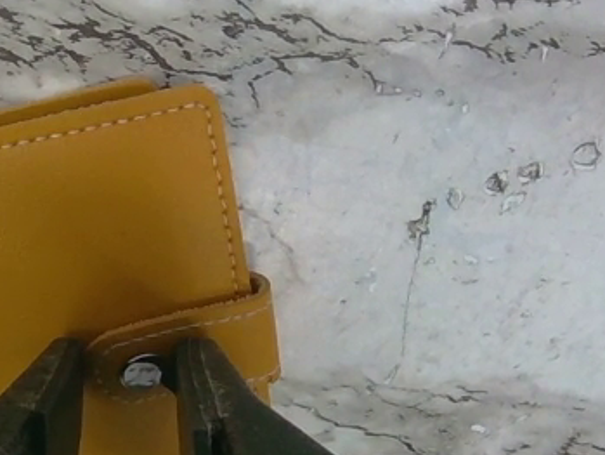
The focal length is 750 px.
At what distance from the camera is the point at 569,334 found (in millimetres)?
185

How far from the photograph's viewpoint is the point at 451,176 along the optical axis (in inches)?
6.39

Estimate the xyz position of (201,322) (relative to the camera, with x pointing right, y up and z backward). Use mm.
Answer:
(-20, -18, -145)

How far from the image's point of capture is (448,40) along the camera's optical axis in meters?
0.151

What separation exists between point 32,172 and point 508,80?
0.094m

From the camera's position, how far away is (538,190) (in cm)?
16.8

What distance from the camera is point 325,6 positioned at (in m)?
0.143

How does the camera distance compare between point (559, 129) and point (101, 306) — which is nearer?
point (101, 306)

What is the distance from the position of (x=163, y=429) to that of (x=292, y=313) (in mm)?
37

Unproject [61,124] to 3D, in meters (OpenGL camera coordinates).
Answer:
(-0.043, 0.019, -0.131)

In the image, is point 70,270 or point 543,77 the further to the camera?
point 543,77

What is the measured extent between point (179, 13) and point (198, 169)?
0.094 ft

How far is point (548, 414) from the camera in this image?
193 millimetres

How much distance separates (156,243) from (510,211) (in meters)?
0.076

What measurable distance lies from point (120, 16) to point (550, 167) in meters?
0.093

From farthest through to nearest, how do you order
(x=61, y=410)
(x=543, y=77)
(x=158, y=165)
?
1. (x=543, y=77)
2. (x=158, y=165)
3. (x=61, y=410)

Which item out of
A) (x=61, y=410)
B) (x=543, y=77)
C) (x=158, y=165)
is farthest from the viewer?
(x=543, y=77)

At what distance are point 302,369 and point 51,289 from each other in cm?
6.2

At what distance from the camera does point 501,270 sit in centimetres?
17.4

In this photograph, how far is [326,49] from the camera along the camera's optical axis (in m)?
0.146

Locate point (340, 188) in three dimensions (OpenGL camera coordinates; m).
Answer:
(0.007, 0.008, -0.157)

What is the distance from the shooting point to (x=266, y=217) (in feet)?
0.512

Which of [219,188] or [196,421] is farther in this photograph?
[219,188]
